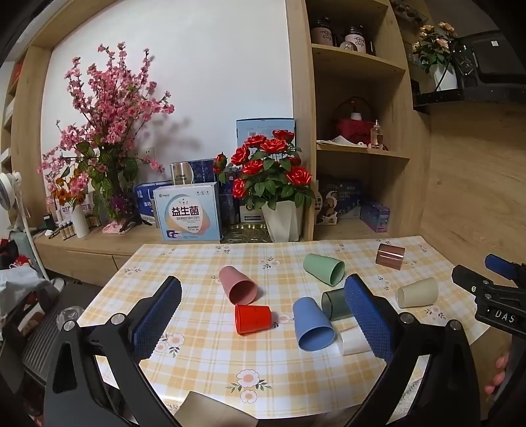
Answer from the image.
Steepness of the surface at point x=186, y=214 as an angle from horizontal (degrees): 90
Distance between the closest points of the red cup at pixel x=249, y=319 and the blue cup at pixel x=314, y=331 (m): 0.046
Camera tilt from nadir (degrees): 70
